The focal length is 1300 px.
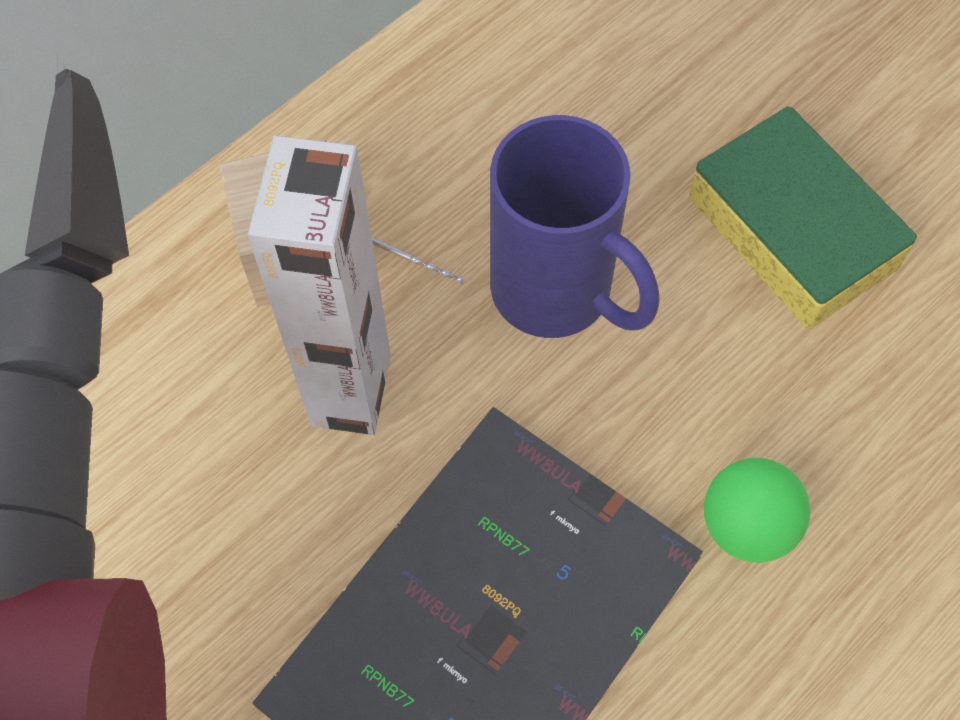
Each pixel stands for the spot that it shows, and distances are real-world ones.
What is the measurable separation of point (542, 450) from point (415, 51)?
0.28 metres

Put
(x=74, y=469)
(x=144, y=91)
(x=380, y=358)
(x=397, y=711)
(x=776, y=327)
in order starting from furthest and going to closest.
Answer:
(x=144, y=91), (x=776, y=327), (x=380, y=358), (x=397, y=711), (x=74, y=469)

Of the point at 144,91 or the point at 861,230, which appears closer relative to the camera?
the point at 861,230

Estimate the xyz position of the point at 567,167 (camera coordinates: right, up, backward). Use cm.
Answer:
(4.6, 10.2, -68.8)

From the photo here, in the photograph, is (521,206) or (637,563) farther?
(521,206)

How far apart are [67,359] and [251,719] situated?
9.86 inches

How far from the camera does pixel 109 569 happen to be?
2.204 ft

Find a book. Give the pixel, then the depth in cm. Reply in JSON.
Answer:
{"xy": [490, 596], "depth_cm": 65.3}

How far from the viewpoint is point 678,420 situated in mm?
705

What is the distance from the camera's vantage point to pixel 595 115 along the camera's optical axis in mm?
790

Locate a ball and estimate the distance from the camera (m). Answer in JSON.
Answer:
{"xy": [757, 510], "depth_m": 0.630}

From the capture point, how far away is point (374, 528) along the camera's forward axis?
2.231 feet

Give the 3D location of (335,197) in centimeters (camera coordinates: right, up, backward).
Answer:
(-5.8, 6.6, -52.6)

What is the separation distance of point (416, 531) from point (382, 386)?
0.09 meters

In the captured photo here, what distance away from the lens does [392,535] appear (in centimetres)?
66.7

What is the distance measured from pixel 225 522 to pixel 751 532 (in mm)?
270

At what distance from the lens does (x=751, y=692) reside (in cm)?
64.3

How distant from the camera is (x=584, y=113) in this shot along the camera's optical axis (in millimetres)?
791

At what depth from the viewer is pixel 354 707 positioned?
2.067 feet
